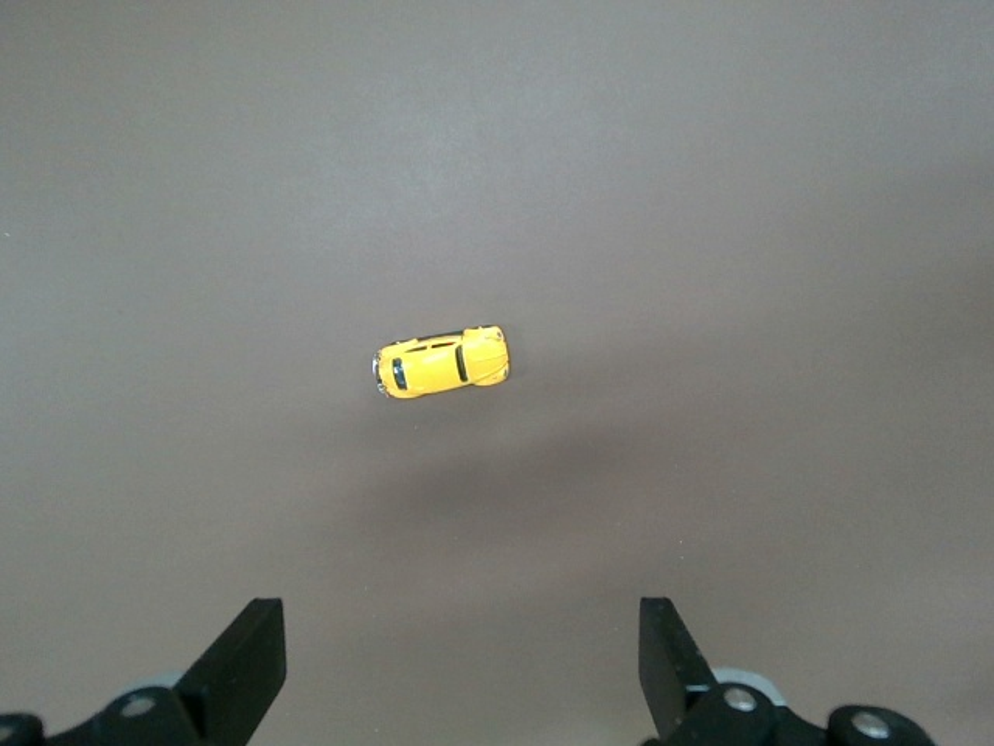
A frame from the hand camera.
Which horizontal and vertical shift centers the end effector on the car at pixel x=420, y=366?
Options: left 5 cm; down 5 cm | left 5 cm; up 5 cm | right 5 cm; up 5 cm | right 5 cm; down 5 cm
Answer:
left 5 cm; up 5 cm
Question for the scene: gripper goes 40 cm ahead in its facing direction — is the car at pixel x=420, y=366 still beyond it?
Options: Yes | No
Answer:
No
